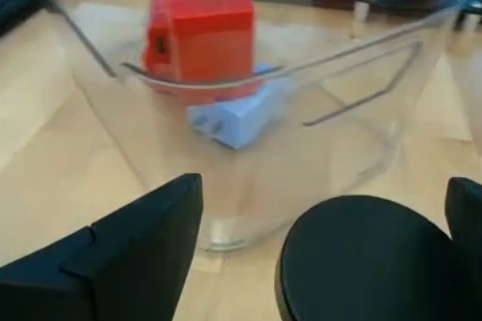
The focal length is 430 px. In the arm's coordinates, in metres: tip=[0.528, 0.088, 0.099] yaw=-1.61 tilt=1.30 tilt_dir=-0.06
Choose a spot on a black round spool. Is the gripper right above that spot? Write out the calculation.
Black round spool: pixel (365, 267)
Going straight down, the gripper lands at: (321, 196)
Gap right in the picture ≈ 0.009 m
Gap up in the picture ≈ -0.020 m
Picture right, in the arm's axes = (cos(yaw), sin(yaw)) = (cos(-1.61), sin(-1.61)) = (-0.039, -0.999)
Picture up, in the arm's axes = (-sin(yaw), cos(yaw)) = (0.999, -0.039)
Move = gap right · picture right + gap up · picture up = 0.009 · (-0.039, -0.999) + (-0.020) · (0.999, -0.039) = (-0.020, -0.008) m
Target = tip + move = (0.528, 0.088) + (-0.020, -0.008) = (0.508, 0.080) m
Distance to move = √((-0.020)² + (-0.008)²) = 0.022 m
Lined up (within 0.02 m)? 0.022 ≥ 0.02, so no
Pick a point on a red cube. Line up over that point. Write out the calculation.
Red cube: pixel (201, 37)
Going straight down, the gripper lands at: (321, 196)
Gap right in the picture ≈ -0.051 m
Gap up in the picture ≈ 0.137 m
Picture right, in the arm's axes = (cos(yaw), sin(yaw)) = (cos(-1.61), sin(-1.61)) = (-0.039, -0.999)
Picture up, in the arm's axes = (-sin(yaw), cos(yaw)) = (0.999, -0.039)
Move = gap right · picture right + gap up · picture up = -0.051 · (-0.039, -0.999) + 0.137 · (0.999, -0.039) = (0.139, 0.046) m
Target = tip + move = (0.528, 0.088) + (0.139, 0.046) = (0.667, 0.134) m
Distance to move = √(0.139² + 0.046²) = 0.146 m
Lined up before moving (within 0.02 m)? 0.146 ≥ 0.02, so no
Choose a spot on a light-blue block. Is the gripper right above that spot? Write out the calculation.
Light-blue block: pixel (232, 117)
Going straight down, the gripper lands at: (321, 196)
Gap right in the picture ≈ -0.036 m
Gap up in the picture ≈ 0.134 m
Picture right, in the arm's axes = (cos(yaw), sin(yaw)) = (cos(-1.61), sin(-1.61)) = (-0.039, -0.999)
Picture up, in the arm's axes = (-sin(yaw), cos(yaw)) = (0.999, -0.039)
Move = gap right · picture right + gap up · picture up = -0.036 · (-0.039, -0.999) + 0.134 · (0.999, -0.039) = (0.135, 0.031) m
Target = tip + move = (0.528, 0.088) + (0.135, 0.031) = (0.663, 0.119) m
Distance to move = √(0.135² + 0.031²) = 0.139 m
Lined up (within 0.02 m)? 0.139 ≥ 0.02, so no
